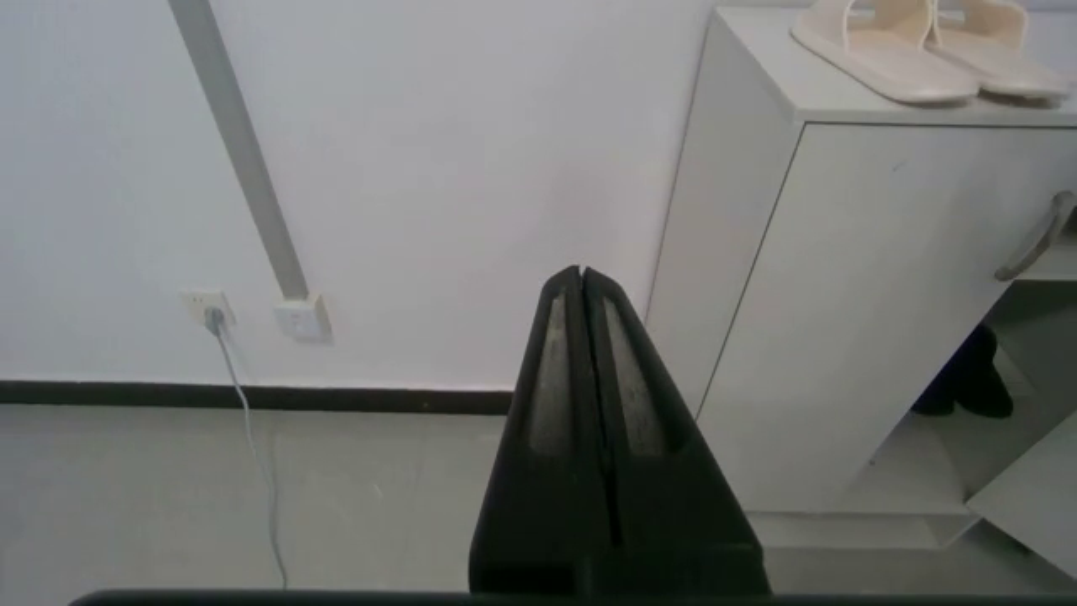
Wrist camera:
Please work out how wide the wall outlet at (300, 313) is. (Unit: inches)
I'd estimate 2.6in.
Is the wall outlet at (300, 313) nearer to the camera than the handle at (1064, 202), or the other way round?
Looks like the handle.
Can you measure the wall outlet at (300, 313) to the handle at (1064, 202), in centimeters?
The distance is about 77.6cm.
